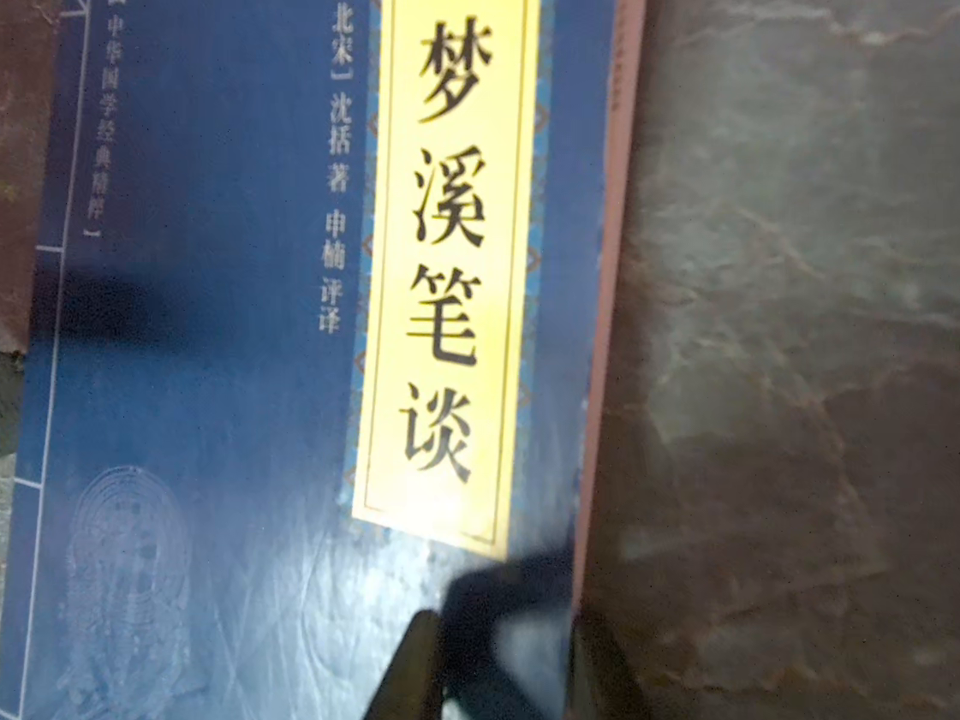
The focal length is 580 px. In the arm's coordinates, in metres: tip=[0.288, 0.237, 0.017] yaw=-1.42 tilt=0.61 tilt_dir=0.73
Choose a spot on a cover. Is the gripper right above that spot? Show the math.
Cover: pixel (227, 349)
Going straight down, the gripper lands at: (509, 653)
Gap right in the image ≈ -0.056 m
Gap up in the image ≈ 0.046 m
Image right, in the arm's axes = (cos(yaw), sin(yaw)) = (cos(-1.42), sin(-1.42)) = (0.150, -0.989)
Image up, in the arm's axes = (-sin(yaw), cos(yaw)) = (0.989, 0.150)
Move = gap right · image right + gap up · image up = -0.056 · (0.150, -0.989) + 0.046 · (0.989, 0.150) = (0.037, 0.062) m
Target = tip + move = (0.288, 0.237) + (0.037, 0.062) = (0.325, 0.299) m
Length of the move = √(0.037² + 0.062²) = 0.072 m
Lined up (within 0.02 m)? 0.072 ≥ 0.02, so no
